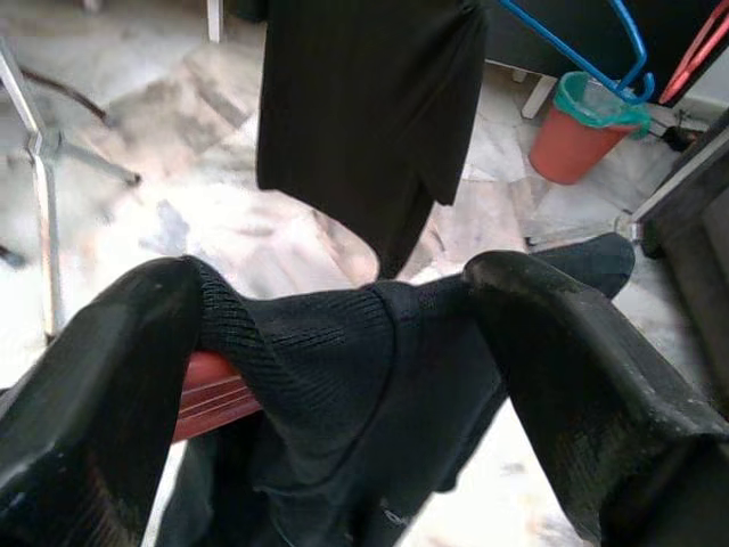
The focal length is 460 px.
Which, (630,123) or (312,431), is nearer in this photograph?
(312,431)

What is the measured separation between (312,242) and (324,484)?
1.013 m

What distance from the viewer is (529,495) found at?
0.902m

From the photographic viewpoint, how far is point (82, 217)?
3.426 feet

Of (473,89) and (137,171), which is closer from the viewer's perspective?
(473,89)

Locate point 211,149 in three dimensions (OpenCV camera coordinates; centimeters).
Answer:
(-41.4, -31.6, 124.6)

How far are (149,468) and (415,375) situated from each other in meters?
0.061

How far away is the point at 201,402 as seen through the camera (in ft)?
0.313

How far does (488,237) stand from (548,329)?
124.9 centimetres

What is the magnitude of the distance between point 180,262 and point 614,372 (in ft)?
0.243

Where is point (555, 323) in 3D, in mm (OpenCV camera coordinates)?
(29, 9, 70)

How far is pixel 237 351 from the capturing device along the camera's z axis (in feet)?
0.283

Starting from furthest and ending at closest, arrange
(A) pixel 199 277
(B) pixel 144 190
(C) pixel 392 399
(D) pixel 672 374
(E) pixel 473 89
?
(B) pixel 144 190
(E) pixel 473 89
(C) pixel 392 399
(A) pixel 199 277
(D) pixel 672 374

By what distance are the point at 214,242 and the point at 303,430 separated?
104.0cm

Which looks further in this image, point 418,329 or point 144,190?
point 144,190

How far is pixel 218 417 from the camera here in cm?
10.3

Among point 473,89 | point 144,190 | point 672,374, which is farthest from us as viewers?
point 144,190

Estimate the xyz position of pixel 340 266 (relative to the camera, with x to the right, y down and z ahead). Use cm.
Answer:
(-5.8, 0.0, 111.6)

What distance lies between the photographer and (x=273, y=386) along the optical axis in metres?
0.089

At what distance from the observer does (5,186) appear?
3.429ft

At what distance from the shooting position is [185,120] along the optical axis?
4.234 ft

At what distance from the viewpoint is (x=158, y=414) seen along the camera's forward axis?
73 millimetres

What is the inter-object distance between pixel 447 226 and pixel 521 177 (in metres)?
0.383
